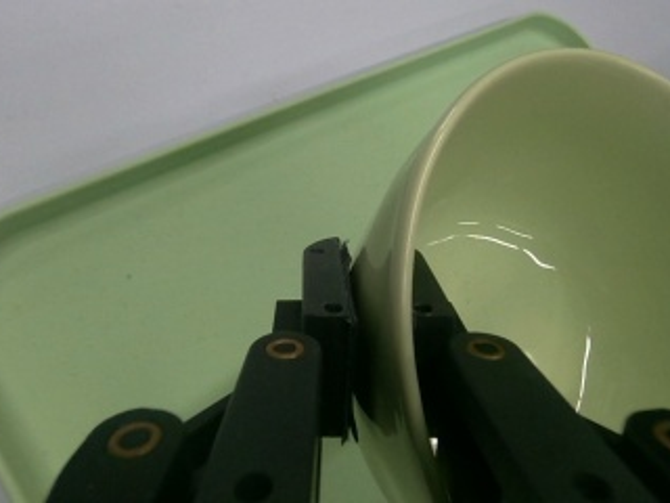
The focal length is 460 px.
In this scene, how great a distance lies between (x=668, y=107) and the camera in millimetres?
98

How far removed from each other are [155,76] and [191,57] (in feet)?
0.07

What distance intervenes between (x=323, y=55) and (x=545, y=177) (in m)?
0.15

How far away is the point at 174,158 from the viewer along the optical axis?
0.17 metres

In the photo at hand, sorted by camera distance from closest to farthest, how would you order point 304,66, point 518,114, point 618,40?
point 518,114
point 304,66
point 618,40

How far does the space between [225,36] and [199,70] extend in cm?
2.5

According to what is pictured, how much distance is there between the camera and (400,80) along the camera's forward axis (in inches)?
9.49

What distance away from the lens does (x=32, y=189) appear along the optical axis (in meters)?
0.15

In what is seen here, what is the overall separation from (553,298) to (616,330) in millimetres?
19

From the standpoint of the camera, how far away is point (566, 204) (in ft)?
0.43

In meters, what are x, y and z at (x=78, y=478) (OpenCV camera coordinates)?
(-0.029, 0.026, 0.050)

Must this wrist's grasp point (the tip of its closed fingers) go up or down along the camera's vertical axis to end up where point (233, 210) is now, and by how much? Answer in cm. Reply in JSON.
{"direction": "up", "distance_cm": 2.4}

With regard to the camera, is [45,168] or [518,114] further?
[45,168]

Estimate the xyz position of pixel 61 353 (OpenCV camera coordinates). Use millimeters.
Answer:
(-87, 32, 140)

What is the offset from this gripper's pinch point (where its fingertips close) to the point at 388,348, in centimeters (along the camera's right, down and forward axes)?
(0.4, 0.7, -4.4)

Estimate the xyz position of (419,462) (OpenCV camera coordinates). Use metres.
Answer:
(0.012, 0.030, 0.066)

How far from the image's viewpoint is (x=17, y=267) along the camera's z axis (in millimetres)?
142

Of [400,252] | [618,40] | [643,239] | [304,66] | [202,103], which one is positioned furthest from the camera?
[618,40]

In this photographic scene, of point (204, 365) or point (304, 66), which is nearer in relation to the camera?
point (204, 365)

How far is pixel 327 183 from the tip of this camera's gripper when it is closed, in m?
0.10

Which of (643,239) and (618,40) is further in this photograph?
(618,40)

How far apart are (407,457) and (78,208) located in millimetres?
139

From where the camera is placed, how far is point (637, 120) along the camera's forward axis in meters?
0.10

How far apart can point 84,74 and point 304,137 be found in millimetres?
94

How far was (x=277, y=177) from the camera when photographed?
19.3 cm

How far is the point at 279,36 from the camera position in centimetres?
22.5

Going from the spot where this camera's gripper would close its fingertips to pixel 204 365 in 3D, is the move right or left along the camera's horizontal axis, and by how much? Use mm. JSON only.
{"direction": "left", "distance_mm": 49}
